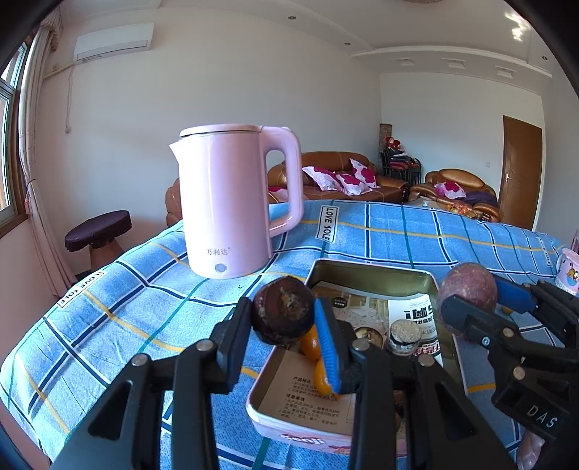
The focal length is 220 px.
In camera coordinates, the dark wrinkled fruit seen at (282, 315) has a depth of 113 millimeters.
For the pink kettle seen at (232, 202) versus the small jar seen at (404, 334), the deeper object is the pink kettle.
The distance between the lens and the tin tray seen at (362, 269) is 258 millimeters.
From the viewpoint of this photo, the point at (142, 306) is 237 millimeters away.
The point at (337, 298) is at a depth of 262 millimeters.
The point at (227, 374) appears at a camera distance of 68 millimeters.
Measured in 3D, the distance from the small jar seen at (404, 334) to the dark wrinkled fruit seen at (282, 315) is 128 millimeters.
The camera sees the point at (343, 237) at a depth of 384 millimeters.
